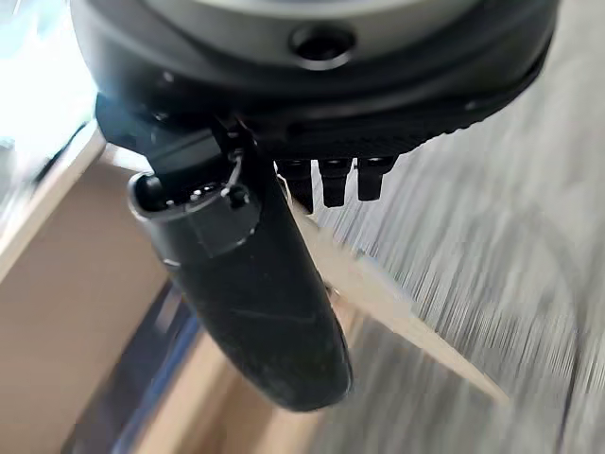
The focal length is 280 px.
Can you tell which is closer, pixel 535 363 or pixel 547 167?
pixel 535 363

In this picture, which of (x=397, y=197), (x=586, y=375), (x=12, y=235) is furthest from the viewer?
(x=397, y=197)

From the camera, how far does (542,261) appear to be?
0.678m

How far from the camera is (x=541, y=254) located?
683mm

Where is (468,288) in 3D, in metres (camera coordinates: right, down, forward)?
(0.432, 0.137, 0.744)

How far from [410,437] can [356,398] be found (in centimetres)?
15.6

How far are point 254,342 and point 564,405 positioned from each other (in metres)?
0.768

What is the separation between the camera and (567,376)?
1.845 ft

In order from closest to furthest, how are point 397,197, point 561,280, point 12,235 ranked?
point 12,235 → point 561,280 → point 397,197

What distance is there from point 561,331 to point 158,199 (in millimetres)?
818

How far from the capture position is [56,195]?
315mm

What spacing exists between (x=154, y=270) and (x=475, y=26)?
0.789 meters

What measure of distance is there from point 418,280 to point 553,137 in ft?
1.780

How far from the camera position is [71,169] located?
32.0 cm

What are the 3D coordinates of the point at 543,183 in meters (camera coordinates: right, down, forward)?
(0.635, -0.138, 0.753)

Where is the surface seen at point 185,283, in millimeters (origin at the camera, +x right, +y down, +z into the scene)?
(-25, 10, 60)

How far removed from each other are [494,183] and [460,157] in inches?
6.16

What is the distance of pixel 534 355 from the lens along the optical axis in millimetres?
610

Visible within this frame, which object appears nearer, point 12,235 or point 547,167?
point 12,235

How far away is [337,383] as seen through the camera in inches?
3.31

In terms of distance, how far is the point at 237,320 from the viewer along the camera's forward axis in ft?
0.217

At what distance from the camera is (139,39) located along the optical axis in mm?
43

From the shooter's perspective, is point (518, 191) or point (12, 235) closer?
point (12, 235)
